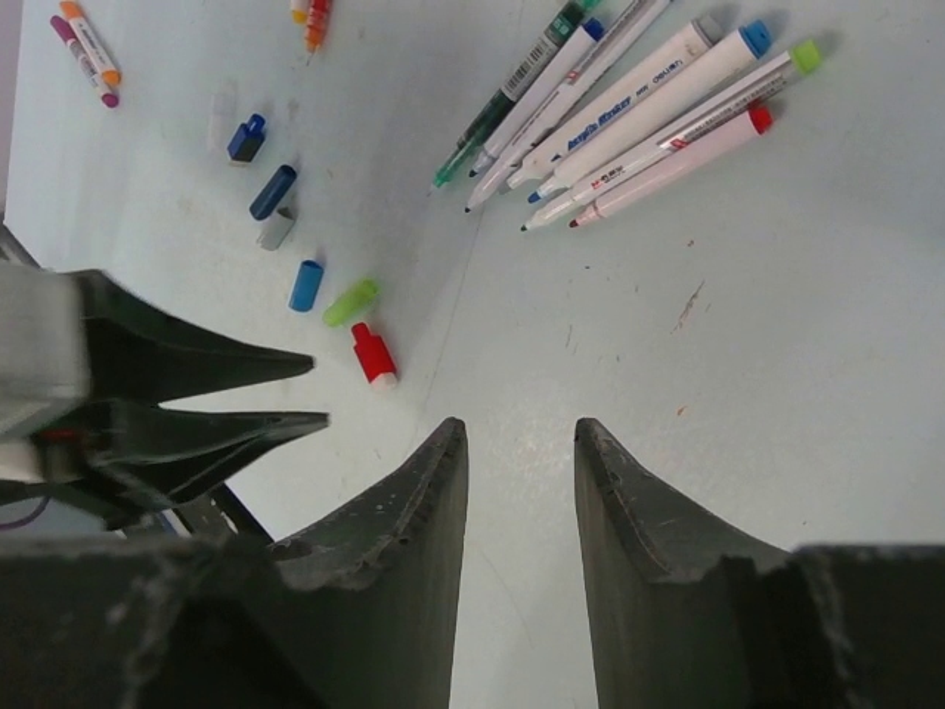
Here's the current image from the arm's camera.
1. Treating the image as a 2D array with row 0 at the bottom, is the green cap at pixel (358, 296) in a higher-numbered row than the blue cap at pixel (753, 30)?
No.
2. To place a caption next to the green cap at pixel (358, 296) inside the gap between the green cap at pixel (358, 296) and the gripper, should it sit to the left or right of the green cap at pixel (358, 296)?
Right.
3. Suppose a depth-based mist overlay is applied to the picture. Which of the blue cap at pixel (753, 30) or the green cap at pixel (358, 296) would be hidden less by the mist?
The blue cap.
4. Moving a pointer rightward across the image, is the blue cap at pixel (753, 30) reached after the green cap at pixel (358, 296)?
Yes.
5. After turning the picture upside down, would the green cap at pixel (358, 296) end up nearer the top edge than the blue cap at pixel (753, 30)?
Yes.
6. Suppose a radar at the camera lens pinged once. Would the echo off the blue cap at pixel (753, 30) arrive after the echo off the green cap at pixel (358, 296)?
No.
